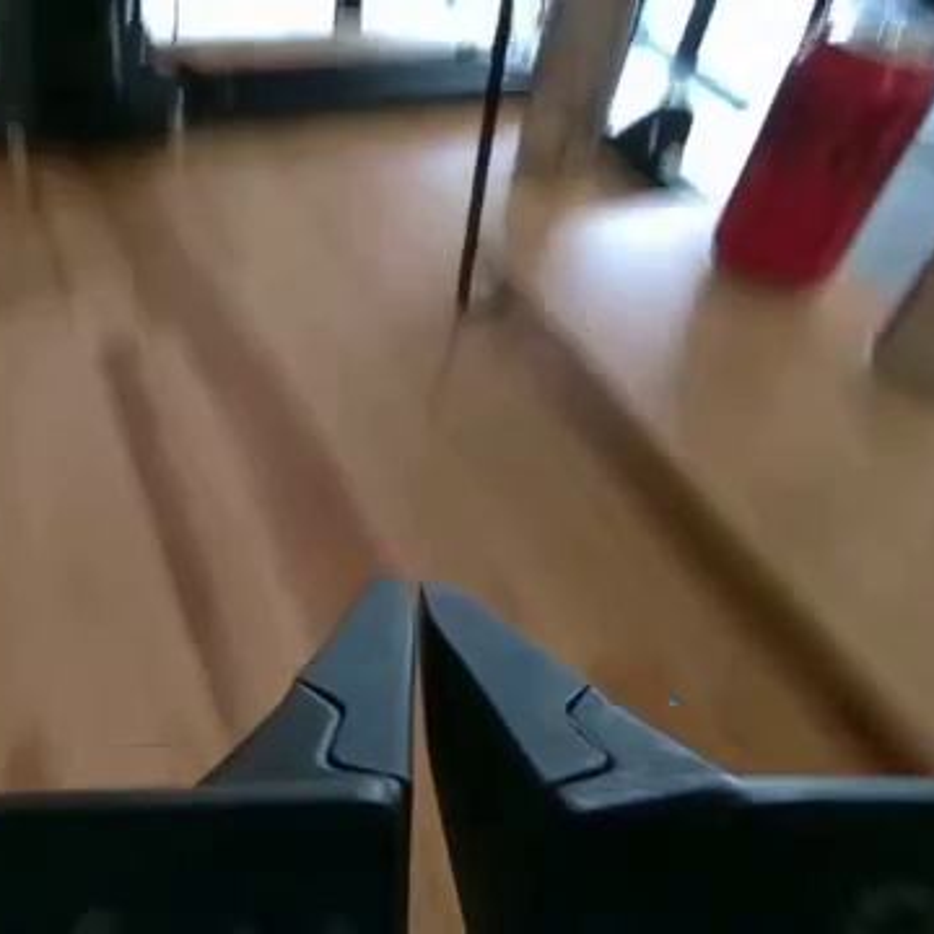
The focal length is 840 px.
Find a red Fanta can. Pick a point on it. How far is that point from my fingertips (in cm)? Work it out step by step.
Where the fingertips would meet: pixel (435, 614), depth ~ 10.9 cm
Red Fanta can: pixel (865, 76), depth ~ 35.8 cm
Ahead = object depth - fingertip depth = 35.8 - 10.9 = 24.9 cm
Right of the fingertips ~ 20.9 cm
Down from the fingertips ~ -18.8 cm
Total distance = sqrt(ahead**2 + right**2 + down**2) = sqrt(24.9**2 + 20.9**2 + (-18.8)**2) = 37.6 cm
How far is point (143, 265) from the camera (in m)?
0.487
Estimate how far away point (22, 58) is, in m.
0.548
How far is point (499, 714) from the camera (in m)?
0.068
